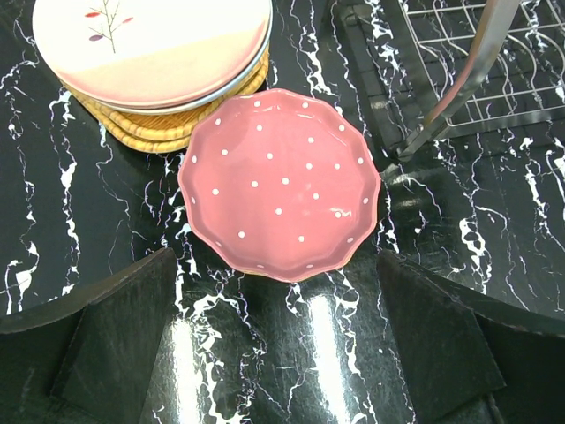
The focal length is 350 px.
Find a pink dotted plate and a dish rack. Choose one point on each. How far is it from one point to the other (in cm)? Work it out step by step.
Pink dotted plate: at (279, 180), depth ≈ 34.6 cm
Dish rack: at (483, 62), depth ≈ 25.5 cm
Difference across the image ≈ 17.3 cm
Depth difference = 34.6 − 25.5 = 9.1 cm
Total distance = √(difference across the image² + depth difference²) = √(17.3² + 9.1²) = 19.5 cm
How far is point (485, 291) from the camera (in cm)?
36.5
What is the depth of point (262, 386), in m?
0.32
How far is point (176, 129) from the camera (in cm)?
33.9
